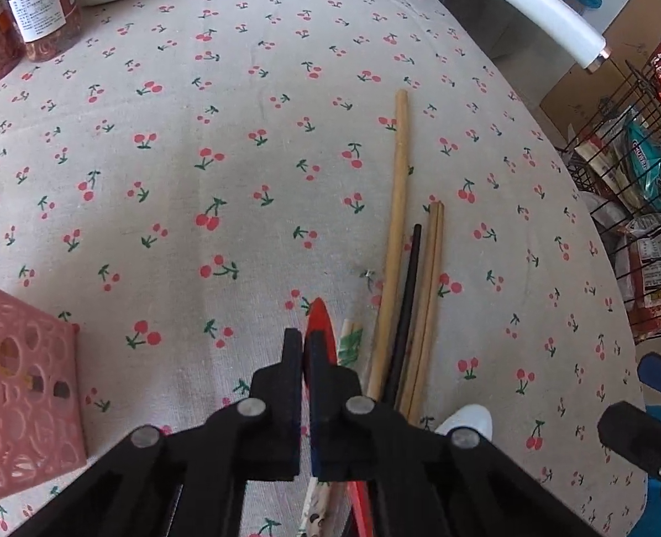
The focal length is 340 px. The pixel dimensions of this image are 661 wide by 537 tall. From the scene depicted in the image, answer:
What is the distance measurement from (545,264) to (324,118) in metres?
0.170

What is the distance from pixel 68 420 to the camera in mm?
100

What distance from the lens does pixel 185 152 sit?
0.537ft

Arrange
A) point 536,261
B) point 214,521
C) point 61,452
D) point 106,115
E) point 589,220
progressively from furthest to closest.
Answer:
1. point 589,220
2. point 536,261
3. point 106,115
4. point 61,452
5. point 214,521

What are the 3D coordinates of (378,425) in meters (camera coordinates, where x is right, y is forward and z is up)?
(0.012, 0.076, -0.038)

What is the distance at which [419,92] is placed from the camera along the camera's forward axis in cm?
21.9

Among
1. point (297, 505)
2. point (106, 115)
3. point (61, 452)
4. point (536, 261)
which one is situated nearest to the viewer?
point (61, 452)

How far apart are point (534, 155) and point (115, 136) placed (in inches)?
11.71

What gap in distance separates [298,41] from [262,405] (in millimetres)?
241

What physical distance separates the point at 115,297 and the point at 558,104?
1098 millimetres

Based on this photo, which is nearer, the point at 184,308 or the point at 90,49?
the point at 184,308

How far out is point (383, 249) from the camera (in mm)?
171

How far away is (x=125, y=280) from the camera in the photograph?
5.38 inches

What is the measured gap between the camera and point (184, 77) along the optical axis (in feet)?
0.588

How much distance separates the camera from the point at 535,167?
22.3 centimetres

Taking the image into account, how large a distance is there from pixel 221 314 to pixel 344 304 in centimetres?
5.6

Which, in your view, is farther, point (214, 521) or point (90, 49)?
point (90, 49)

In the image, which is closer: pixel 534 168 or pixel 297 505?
pixel 297 505

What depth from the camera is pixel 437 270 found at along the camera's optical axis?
0.170 meters

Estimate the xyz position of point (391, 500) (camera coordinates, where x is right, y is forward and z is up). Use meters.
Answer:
(0.013, 0.053, -0.044)

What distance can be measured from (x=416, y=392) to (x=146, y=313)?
128mm

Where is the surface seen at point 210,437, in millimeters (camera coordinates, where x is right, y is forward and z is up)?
(-27, 68, -39)

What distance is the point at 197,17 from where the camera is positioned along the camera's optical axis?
200mm
